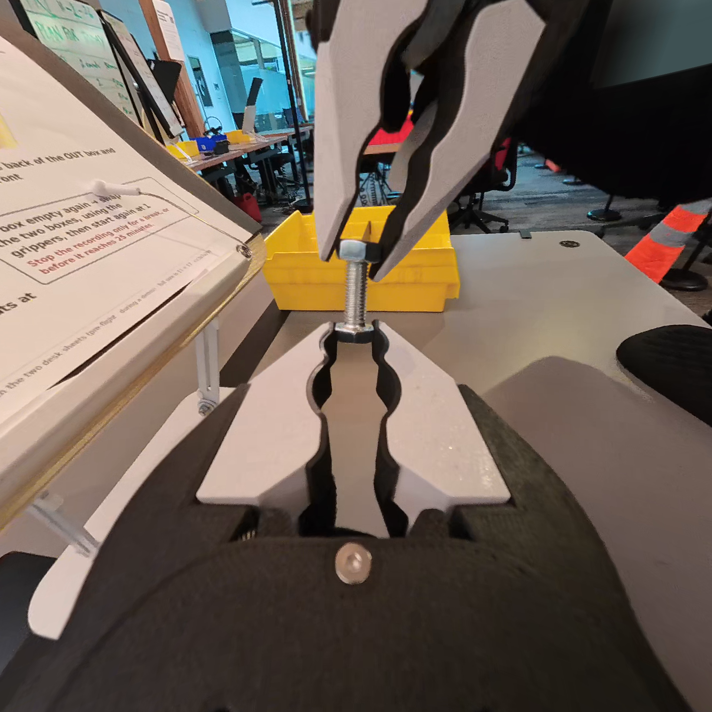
Please report the distance between the lens and point <247, 112>. Answer: About 292.5 centimetres
Of point <606, 479> and point <484, 665>, which sits deeper in the scene? Answer: Point <606, 479>
Need to know the nearer one: point <161, 36> or point <30, 668>. Answer: Point <30, 668>
Kindly provide the distance between point <484, 665> and point <30, 668>. Answer: About 31.2 centimetres
Tell me how far into the scene point <705, 145> sits, measured from the camera. Answer: About 20.8 centimetres
Need depth of point <617, 153> from the camera. Answer: About 22.4 centimetres
